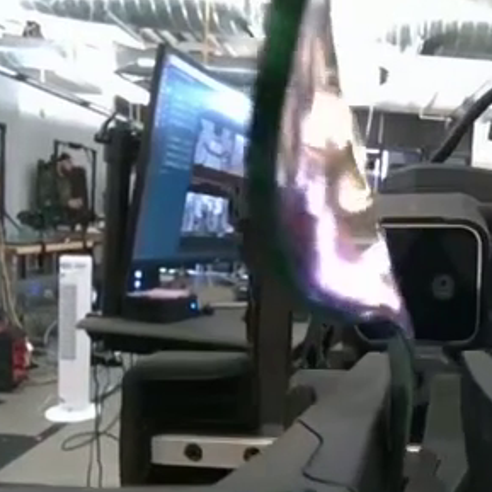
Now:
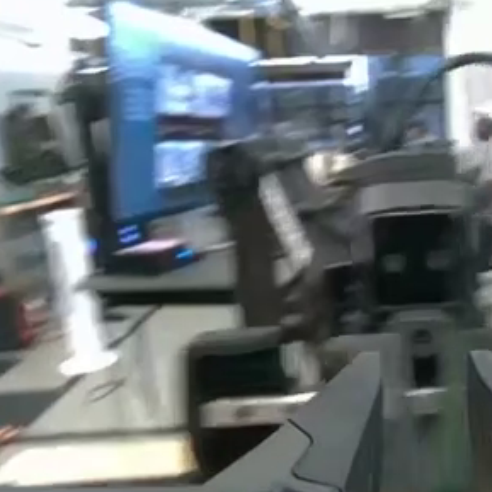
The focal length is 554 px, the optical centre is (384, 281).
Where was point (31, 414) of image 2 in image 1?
[3, 458]
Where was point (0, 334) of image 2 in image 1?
out of view
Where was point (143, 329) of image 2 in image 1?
hidden
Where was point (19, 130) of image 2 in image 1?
[52, 177]
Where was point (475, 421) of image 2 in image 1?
on the gripper
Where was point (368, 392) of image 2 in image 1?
on the gripper
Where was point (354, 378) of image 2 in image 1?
on the gripper
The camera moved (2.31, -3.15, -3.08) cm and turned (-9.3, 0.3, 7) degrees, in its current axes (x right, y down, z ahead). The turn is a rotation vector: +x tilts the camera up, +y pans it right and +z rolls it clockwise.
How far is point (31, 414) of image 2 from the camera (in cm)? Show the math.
Same point in image 1: (3, 458)
Lens distortion: too large to triangulate
Estimated depth ≈ 268.6 cm
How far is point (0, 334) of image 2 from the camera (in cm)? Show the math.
Same point in image 1: out of view, so can't triangulate
Estimated depth ≈ 356.1 cm
